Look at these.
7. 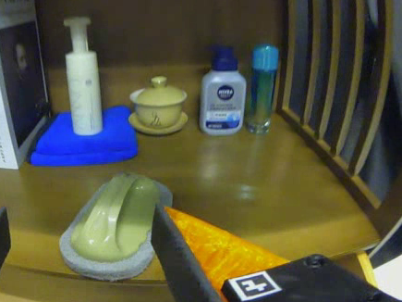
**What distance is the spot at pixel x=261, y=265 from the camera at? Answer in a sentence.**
The distance between the camera and the spot at pixel x=261, y=265 comes out to 0.107 metres.

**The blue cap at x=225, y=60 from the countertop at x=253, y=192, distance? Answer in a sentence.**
The distance of the blue cap at x=225, y=60 from the countertop at x=253, y=192 is about 0.198 metres.

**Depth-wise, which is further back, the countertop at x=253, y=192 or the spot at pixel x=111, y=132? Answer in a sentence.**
Comparing the countertop at x=253, y=192 with the spot at pixel x=111, y=132, the object at greater depth is the spot at pixel x=111, y=132.

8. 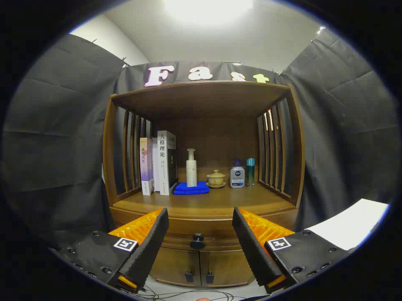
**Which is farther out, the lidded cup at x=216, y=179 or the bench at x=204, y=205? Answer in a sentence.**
Of the pair the lidded cup at x=216, y=179 and the bench at x=204, y=205, the one farther out is the lidded cup.

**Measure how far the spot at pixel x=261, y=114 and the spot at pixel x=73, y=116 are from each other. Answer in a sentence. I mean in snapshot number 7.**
The distance separating the spot at pixel x=261, y=114 and the spot at pixel x=73, y=116 is roughly 0.272 metres.

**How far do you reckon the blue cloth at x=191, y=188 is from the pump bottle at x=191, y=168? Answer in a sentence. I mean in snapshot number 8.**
The segment joining the blue cloth at x=191, y=188 and the pump bottle at x=191, y=168 has a length of 0.100 metres.

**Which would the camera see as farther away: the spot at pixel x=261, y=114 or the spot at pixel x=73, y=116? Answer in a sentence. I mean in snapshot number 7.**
As for the spot at pixel x=261, y=114 and the spot at pixel x=73, y=116, the farther away is the spot at pixel x=261, y=114.

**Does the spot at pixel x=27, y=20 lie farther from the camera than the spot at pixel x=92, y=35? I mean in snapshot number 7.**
No

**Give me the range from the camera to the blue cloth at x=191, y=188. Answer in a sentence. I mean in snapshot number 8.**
From the lens, the blue cloth at x=191, y=188 is about 0.489 metres away.

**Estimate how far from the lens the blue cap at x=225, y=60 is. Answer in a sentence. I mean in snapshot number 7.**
The camera sees the blue cap at x=225, y=60 at a depth of 0.394 metres.

